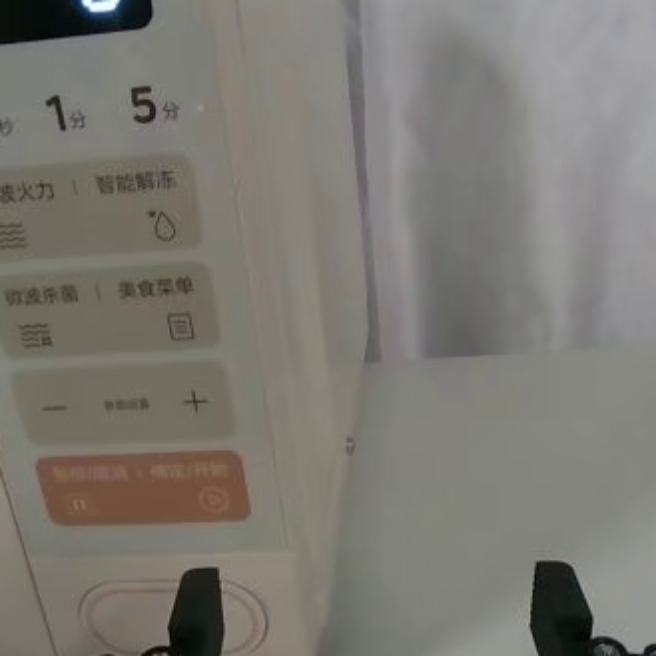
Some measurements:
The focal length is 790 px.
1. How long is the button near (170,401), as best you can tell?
5.7 cm.
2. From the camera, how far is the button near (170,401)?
20.7 cm.
